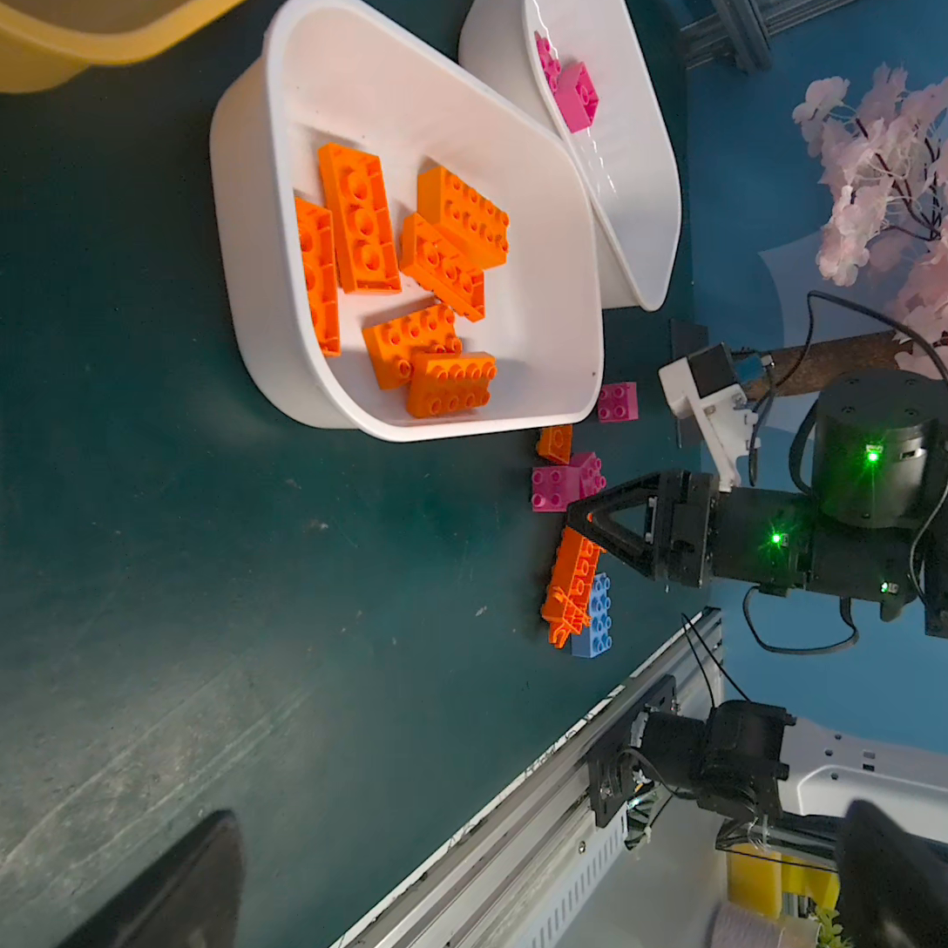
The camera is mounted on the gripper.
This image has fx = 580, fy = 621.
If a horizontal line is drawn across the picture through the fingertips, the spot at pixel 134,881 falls below it.
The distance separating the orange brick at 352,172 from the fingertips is 29.0 cm.
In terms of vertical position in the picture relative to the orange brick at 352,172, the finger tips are further down.
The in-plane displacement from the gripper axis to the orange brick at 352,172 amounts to 9.0 cm left and 9.0 cm up.
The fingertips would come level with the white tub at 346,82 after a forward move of 25.4 cm.
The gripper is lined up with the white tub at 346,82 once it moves 8.6 cm left and 12.4 cm up.
